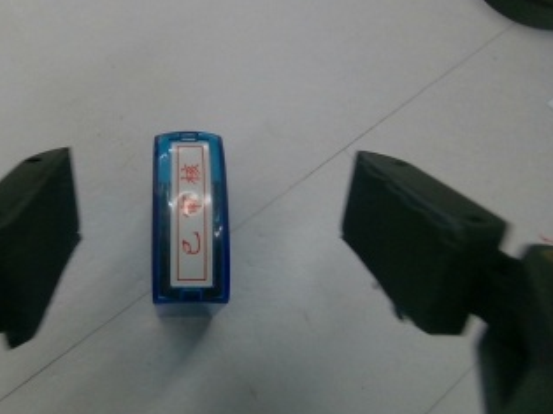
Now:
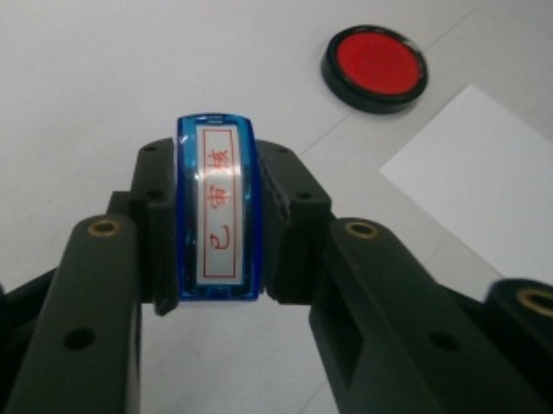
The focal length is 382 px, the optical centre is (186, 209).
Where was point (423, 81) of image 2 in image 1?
out of view
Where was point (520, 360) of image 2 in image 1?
on the gripper
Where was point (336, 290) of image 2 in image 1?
on the gripper
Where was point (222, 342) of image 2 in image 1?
[336, 305]
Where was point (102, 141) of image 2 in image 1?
[186, 45]
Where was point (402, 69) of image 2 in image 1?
out of view
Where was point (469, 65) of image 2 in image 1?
out of view
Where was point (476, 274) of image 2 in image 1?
out of view
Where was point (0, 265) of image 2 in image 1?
hidden
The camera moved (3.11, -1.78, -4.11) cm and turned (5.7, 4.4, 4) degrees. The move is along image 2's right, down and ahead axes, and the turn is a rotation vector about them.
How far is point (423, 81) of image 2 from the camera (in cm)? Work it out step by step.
In image 1: out of view, so can't triangulate
Depth ≈ 24.8 cm
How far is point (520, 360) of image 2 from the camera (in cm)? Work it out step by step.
In image 1: it moves with the camera, so can't triangulate
Depth ≈ 5.9 cm
